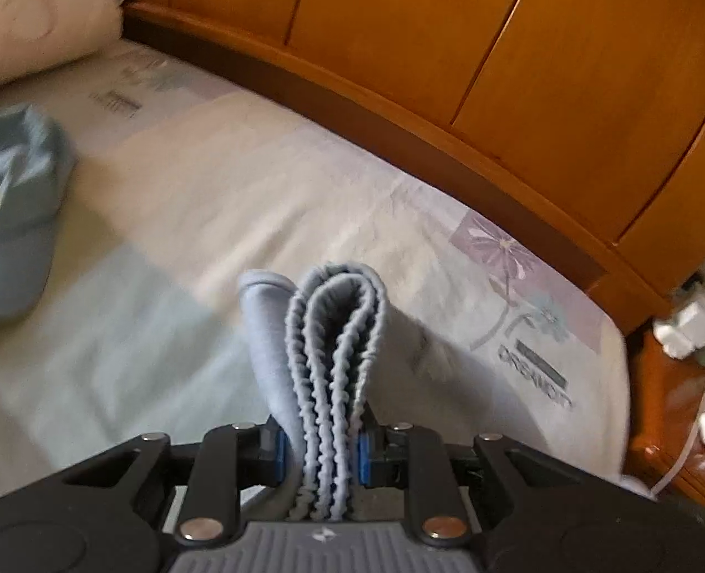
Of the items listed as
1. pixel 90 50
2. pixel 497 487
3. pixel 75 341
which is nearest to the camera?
pixel 497 487

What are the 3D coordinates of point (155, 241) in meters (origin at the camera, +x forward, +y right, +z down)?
(0.338, -0.175, -0.042)

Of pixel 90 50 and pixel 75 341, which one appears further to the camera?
pixel 90 50

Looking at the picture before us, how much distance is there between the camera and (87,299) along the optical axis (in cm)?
28.4

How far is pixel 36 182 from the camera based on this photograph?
0.284 meters

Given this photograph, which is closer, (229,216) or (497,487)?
(497,487)

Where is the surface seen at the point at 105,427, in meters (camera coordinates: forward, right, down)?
(0.233, -0.168, 0.095)

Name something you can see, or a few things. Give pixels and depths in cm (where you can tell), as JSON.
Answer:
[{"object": "grey-blue garment", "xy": [333, 324]}, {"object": "wooden headboard", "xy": [494, 47], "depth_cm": 39.7}, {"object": "nightstand", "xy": [661, 423], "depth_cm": 37.4}, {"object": "bed sheet", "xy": [216, 186], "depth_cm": 40.0}]

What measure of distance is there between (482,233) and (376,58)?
256 millimetres

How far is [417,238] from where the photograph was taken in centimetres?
43.5

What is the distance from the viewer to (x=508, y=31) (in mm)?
379

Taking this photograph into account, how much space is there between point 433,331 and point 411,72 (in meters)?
0.318

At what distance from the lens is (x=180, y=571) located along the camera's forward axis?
47 mm

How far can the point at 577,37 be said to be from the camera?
1.138ft

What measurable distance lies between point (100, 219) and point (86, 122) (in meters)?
0.182

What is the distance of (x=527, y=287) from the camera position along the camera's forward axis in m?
0.454

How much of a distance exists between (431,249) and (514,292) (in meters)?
0.109

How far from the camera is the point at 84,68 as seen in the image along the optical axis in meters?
0.474
